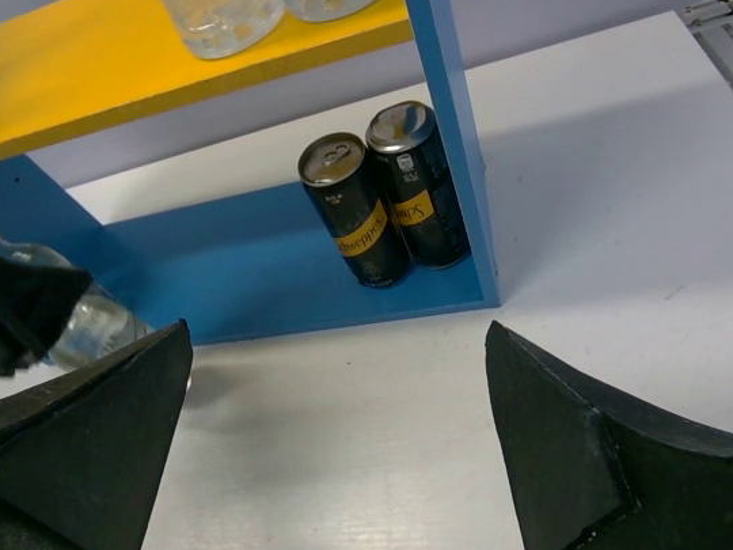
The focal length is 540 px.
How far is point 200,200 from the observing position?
0.679 meters

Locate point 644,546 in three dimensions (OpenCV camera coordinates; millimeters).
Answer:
(35, 34, 68)

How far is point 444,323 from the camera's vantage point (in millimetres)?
468

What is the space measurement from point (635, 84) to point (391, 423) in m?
0.428

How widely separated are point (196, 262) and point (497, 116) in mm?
375

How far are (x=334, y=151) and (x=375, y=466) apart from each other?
244 mm

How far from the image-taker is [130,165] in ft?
2.589

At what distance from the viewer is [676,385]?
0.381 metres

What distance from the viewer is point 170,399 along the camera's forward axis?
0.440ft

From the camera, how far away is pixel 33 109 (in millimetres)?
338

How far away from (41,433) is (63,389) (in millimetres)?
18

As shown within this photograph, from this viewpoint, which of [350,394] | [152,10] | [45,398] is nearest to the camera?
[45,398]

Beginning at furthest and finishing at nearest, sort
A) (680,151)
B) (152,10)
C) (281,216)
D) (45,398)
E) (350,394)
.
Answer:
(281,216), (680,151), (350,394), (152,10), (45,398)

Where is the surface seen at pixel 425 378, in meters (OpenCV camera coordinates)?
(0.049, 0.085, 0.445)

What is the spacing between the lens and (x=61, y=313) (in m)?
0.365

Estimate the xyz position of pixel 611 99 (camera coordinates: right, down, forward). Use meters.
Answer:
(0.254, -0.182, 0.556)

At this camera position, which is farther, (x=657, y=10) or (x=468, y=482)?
(x=657, y=10)

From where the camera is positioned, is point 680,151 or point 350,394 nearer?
point 350,394

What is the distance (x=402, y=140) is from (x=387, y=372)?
0.642 ft

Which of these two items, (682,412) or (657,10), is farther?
(657,10)

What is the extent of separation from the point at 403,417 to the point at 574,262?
197 mm

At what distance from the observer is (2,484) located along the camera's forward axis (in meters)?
0.072

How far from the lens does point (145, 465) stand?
0.390ft
